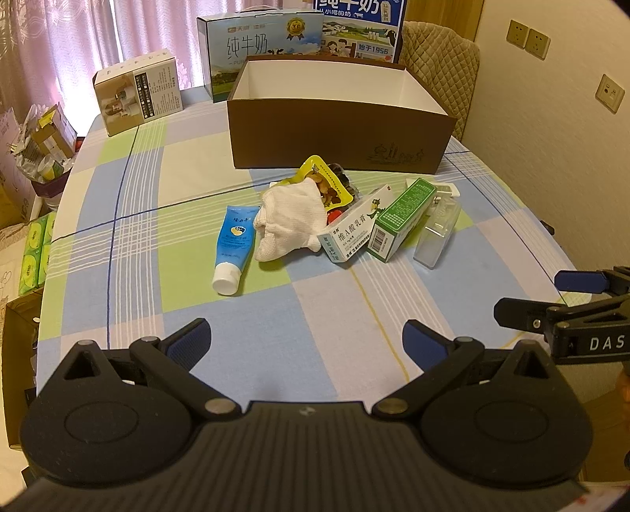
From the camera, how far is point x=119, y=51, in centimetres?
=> 96.4 cm
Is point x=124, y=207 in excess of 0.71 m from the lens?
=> no
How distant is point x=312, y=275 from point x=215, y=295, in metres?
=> 0.109 m
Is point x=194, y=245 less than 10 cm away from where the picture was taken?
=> no
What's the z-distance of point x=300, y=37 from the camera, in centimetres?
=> 54.4 cm
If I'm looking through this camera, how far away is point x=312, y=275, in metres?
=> 0.327 m
